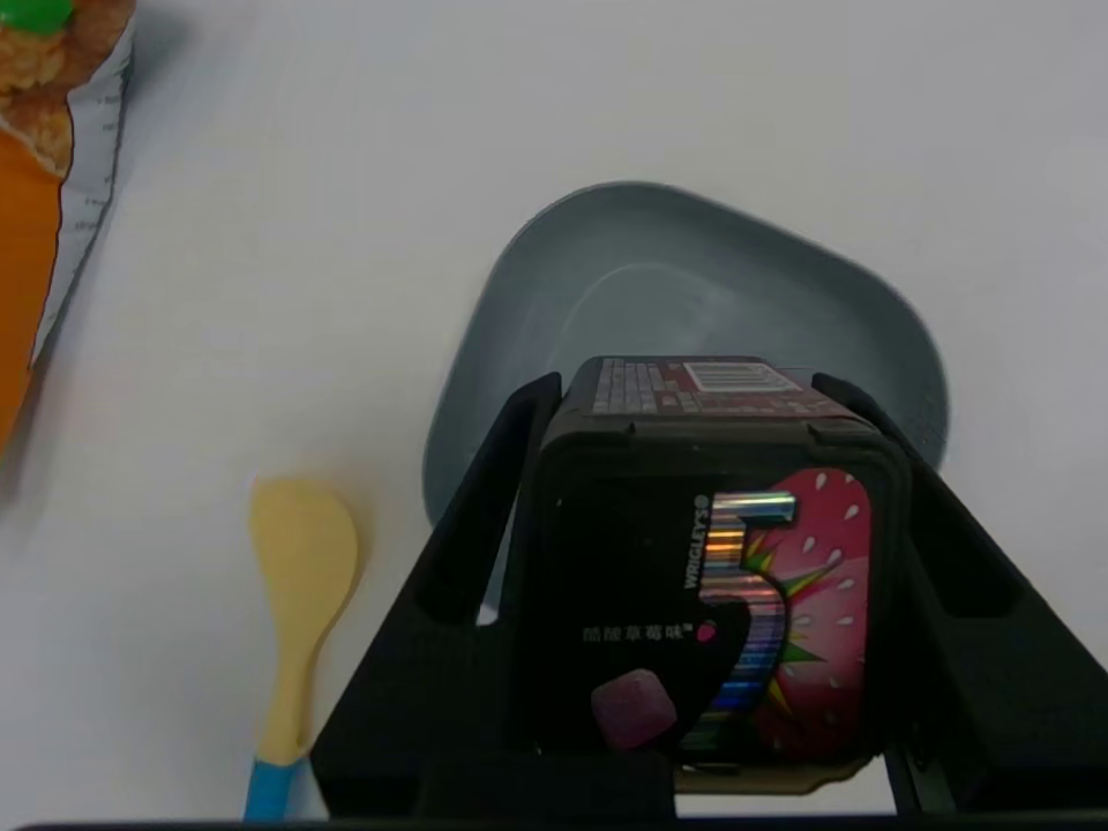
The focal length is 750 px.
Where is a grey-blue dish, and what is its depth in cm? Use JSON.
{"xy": [697, 266], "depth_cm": 21.8}
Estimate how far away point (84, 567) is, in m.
0.28
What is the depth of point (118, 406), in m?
0.28
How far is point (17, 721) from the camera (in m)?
0.30
